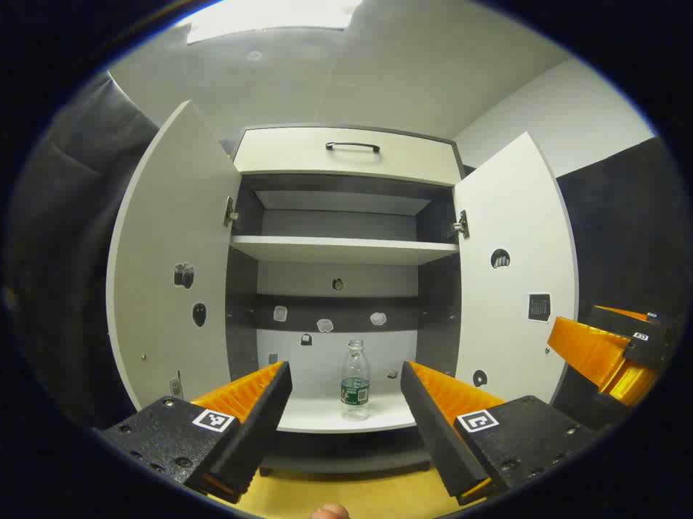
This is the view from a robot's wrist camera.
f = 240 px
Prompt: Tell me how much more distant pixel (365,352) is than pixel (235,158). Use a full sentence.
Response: The additional distance from the camera to pixel (365,352), beyond pixel (235,158), is 19.4cm.

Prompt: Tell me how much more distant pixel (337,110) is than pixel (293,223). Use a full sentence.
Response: The additional distance from the camera to pixel (337,110), beyond pixel (293,223), is 71.4cm.

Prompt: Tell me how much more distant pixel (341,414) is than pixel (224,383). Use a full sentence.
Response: The additional distance from the camera to pixel (341,414), beyond pixel (224,383), is 11.0cm.

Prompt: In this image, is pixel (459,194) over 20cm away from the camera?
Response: yes

